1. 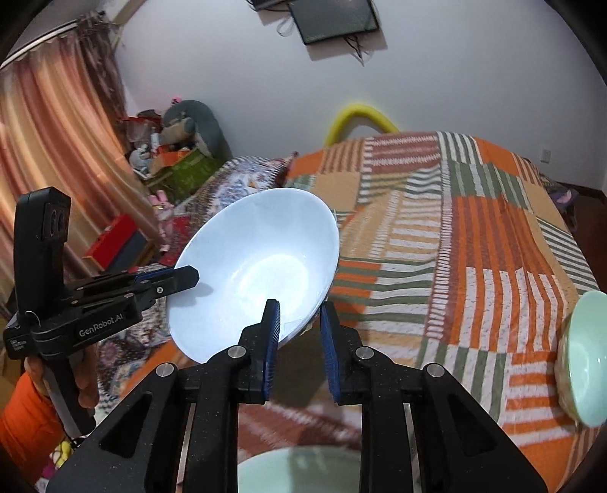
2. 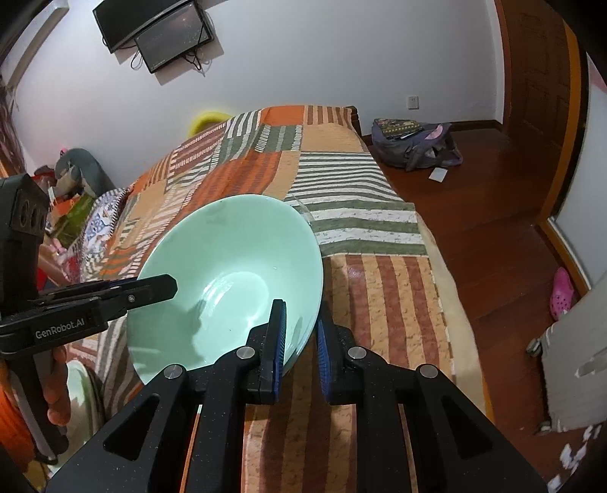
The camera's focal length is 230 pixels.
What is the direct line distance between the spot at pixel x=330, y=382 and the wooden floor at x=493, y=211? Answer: 48.1 inches
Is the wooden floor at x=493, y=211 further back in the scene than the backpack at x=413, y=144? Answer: No
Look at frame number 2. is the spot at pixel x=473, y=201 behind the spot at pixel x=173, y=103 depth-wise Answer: No
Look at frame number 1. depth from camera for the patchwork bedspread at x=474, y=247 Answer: 9.9 inches
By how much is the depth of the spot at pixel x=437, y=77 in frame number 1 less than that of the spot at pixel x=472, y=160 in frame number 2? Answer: 10.9 inches
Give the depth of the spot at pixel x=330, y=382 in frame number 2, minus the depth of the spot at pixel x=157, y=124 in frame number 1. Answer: -50.5 inches
